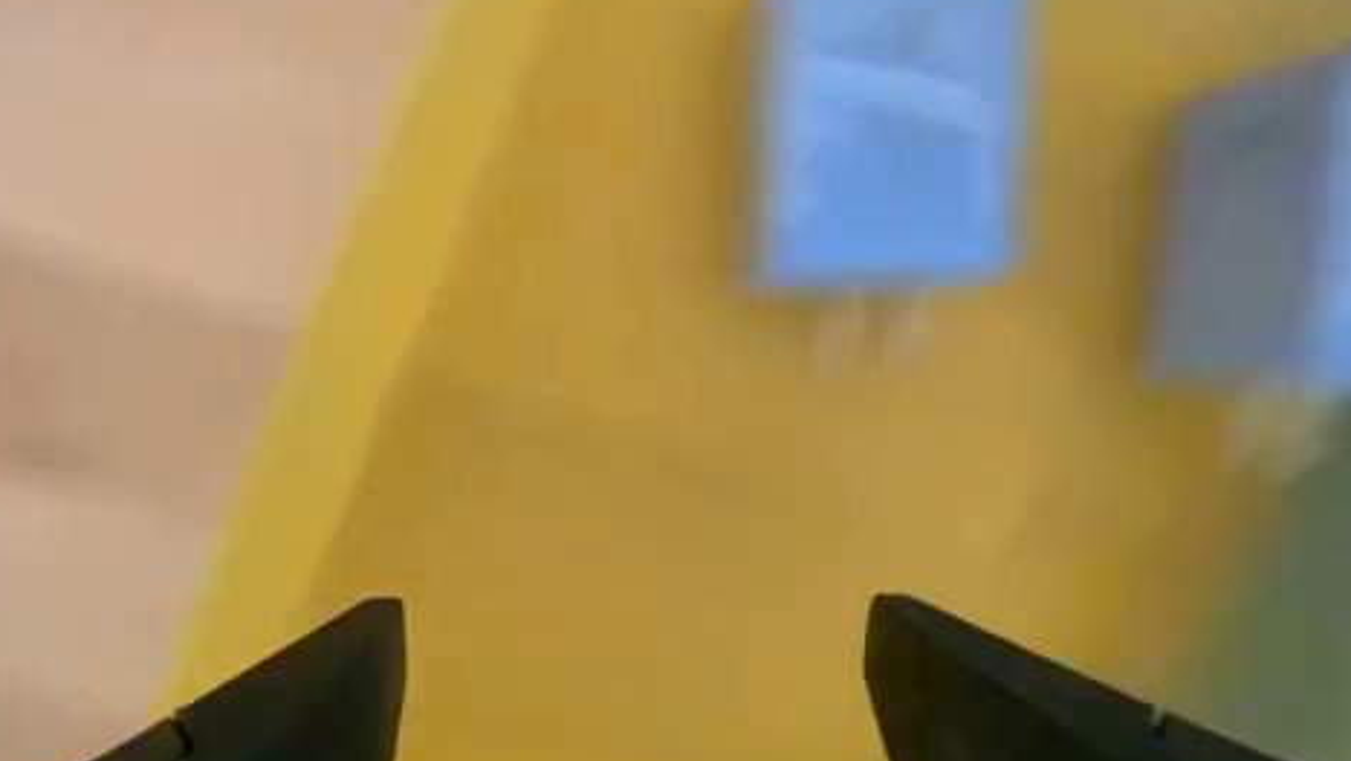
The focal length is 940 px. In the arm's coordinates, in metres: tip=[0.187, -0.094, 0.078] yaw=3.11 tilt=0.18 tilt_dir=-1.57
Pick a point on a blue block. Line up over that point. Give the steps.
Blue block: pixel (1326, 290)
Spot straight below the gripper: (618, 493)
Offset right in the image ≈ 0.111 m
Offset up in the image ≈ 0.042 m
Image right, in the arm's axes = (cos(yaw), sin(yaw)) = (cos(3.11), sin(3.11)) = (-1.000, 0.032)
Image up, in the arm's axes = (-sin(yaw), cos(yaw)) = (-0.032, -1.000)
Move = offset right × image right + offset up × image up = 0.111 × (-1.000, 0.032) + 0.042 × (-0.032, -1.000) = (-0.112, -0.038) m
New position = tip + move = (0.187, -0.094) + (-0.112, -0.038) = (0.075, -0.132) m
Length of the move = √((-0.112)² + (-0.038)²) = 0.118 m
Lined up before the move (within 0.02 m)? 0.118 ≥ 0.02, so no
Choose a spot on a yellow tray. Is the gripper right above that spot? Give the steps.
Yellow tray: pixel (568, 458)
Spot straight below the gripper: (618, 493)
Offset right in the image ≈ -0.010 m
Offset up in the image ≈ 0.008 m
Image right, in the arm's axes = (cos(yaw), sin(yaw)) = (cos(3.11), sin(3.11)) = (-1.000, 0.032)
Image up, in the arm's axes = (-sin(yaw), cos(yaw)) = (-0.032, -1.000)
Move = offset right × image right + offset up × image up = -0.010 × (-1.000, 0.032) + 0.008 × (-0.032, -1.000) = (0.010, -0.008) m
New position = tip + move = (0.187, -0.094) + (0.010, -0.008) = (0.197, -0.102) m
Length of the move = √(0.010² + (-0.008)²) = 0.013 m
Lined up (within 0.02 m)? 0.013 < 0.02, so yes
